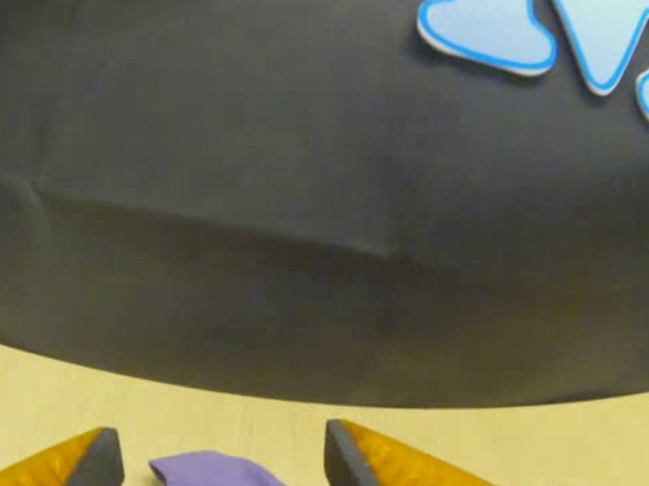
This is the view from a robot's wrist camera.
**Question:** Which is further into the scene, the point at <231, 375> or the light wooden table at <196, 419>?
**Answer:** the point at <231, 375>

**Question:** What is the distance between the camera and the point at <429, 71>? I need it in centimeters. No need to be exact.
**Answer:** 31 centimeters

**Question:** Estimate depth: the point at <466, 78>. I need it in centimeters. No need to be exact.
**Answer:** 31 centimeters

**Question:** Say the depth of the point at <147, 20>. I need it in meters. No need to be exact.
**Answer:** 0.29 meters

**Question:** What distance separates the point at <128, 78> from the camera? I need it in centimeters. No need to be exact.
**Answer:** 30 centimeters

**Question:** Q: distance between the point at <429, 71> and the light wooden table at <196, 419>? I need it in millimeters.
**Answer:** 389 millimeters

